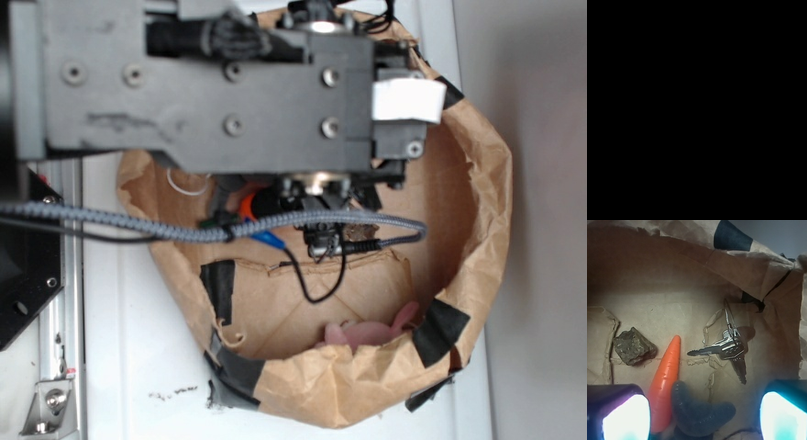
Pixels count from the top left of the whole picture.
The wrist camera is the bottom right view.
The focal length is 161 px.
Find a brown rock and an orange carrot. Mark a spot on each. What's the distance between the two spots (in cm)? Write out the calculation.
Brown rock: pixel (633, 346), depth ≈ 14.6 cm
Orange carrot: pixel (666, 379), depth ≈ 15.5 cm
Offset in the image plane ≈ 4.4 cm
Depth offset = 15.5 - 14.6 = 0.9 cm
Total distance = √(offset in the image plane² + depth offset²) = √(4.4² + 0.9²) = 4.5 cm
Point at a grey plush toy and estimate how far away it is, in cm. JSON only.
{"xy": [701, 411], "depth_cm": 13.5}
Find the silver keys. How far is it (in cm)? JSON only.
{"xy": [727, 347], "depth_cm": 18.6}
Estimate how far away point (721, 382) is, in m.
0.185
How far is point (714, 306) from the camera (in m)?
0.190
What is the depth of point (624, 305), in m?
0.168
